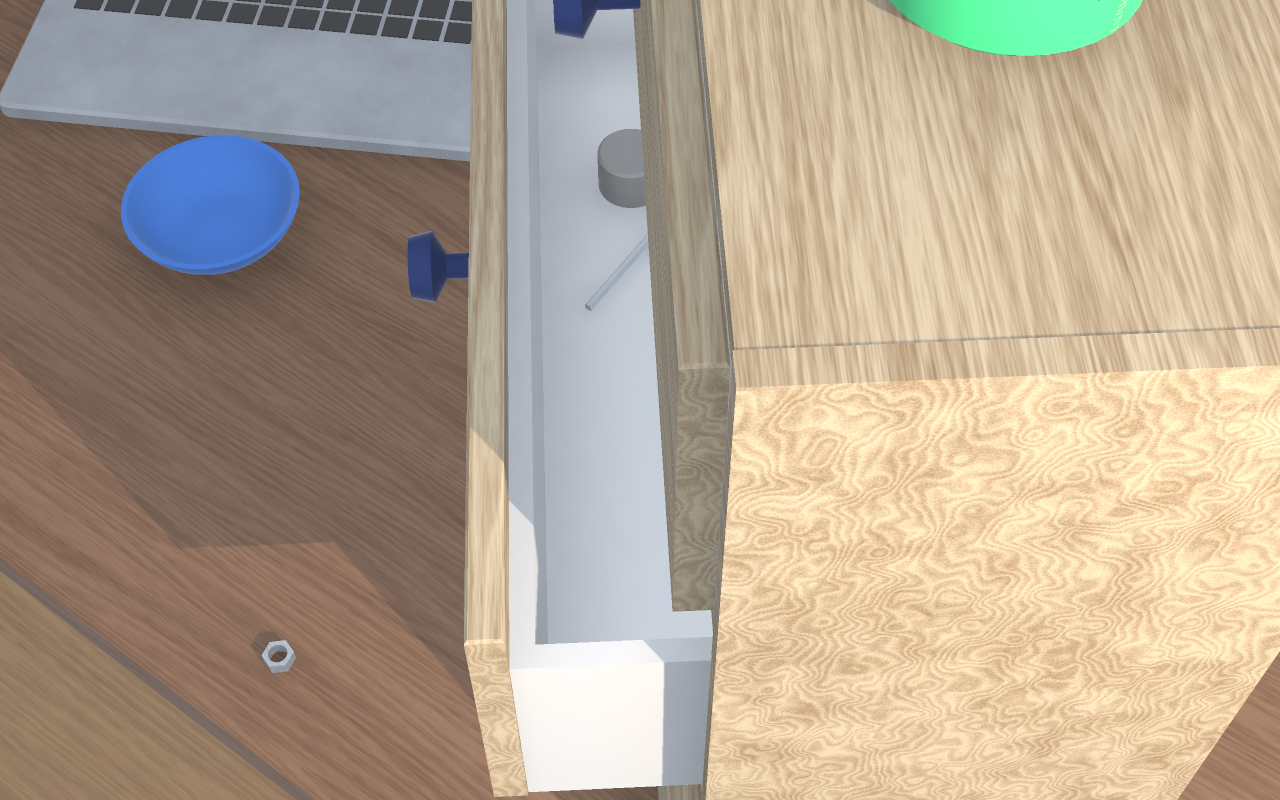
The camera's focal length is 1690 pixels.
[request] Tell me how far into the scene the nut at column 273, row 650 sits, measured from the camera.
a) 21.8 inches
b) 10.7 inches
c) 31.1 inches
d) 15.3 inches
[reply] c
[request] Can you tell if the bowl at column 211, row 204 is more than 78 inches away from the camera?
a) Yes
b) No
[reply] b
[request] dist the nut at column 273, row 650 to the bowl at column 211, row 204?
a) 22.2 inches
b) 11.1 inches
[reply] b
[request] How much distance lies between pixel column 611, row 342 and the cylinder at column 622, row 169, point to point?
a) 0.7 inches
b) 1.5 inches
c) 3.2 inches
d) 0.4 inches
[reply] c
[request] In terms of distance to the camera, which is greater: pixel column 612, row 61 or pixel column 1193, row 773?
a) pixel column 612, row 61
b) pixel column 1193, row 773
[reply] a
